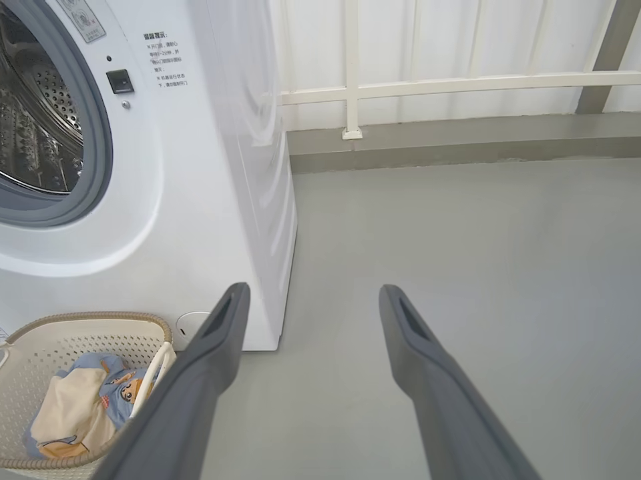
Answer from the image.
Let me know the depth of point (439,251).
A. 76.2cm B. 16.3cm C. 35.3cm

A.

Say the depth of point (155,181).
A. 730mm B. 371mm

B.

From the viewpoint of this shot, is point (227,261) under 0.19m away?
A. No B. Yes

A.

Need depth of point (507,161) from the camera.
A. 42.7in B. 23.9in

A.

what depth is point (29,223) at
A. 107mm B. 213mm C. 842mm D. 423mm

D.

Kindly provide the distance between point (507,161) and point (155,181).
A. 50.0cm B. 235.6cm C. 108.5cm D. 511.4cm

C.

